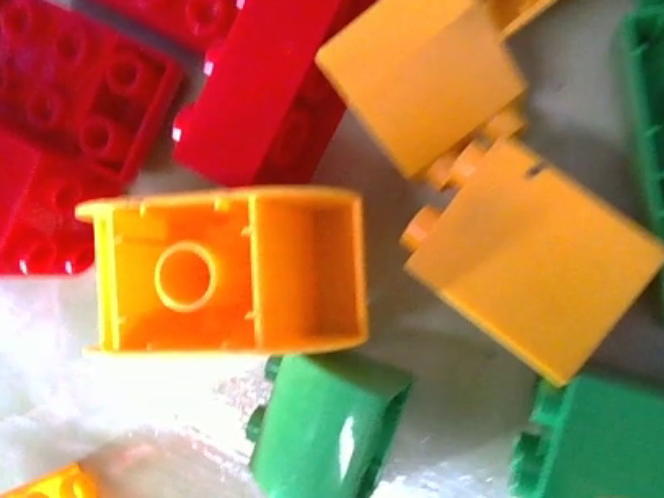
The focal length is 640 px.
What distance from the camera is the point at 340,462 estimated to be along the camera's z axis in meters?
0.131

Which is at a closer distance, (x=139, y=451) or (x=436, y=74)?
(x=436, y=74)

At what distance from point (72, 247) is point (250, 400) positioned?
0.060m

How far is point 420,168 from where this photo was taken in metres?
0.141

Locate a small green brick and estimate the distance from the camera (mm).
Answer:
(330, 438), 131 mm

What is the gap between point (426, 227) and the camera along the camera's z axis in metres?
0.127

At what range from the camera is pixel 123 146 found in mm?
156

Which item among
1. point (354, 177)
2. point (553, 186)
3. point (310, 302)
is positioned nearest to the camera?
point (553, 186)

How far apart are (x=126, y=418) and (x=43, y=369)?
0.029 meters

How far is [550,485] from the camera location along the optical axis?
0.116 metres

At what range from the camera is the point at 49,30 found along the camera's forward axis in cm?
16.1

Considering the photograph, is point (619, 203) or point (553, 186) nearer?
point (553, 186)

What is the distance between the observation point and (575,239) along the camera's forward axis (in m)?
0.115

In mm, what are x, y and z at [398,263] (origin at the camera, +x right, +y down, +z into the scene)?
(17, 4, 157)

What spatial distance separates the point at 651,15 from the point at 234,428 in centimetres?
13.6

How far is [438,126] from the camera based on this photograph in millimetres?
135

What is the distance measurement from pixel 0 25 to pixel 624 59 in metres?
0.147

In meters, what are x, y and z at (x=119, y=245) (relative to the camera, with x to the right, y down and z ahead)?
(-0.043, -0.001, 0.132)
